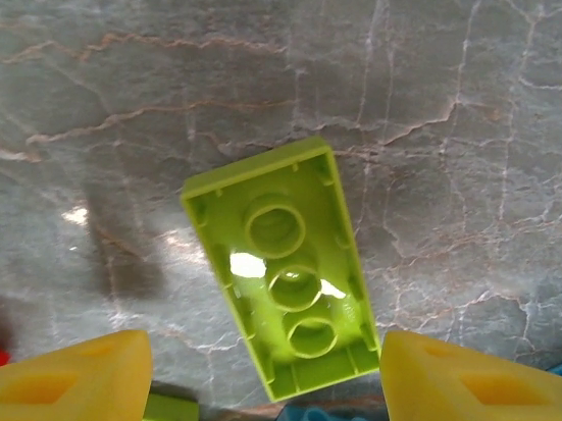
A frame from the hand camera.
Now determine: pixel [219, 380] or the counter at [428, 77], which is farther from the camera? pixel [219, 380]
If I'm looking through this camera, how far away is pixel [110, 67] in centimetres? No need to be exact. 8
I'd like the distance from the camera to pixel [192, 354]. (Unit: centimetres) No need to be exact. 12
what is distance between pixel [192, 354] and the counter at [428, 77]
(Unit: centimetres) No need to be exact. 10
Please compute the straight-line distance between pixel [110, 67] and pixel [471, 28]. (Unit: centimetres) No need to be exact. 8
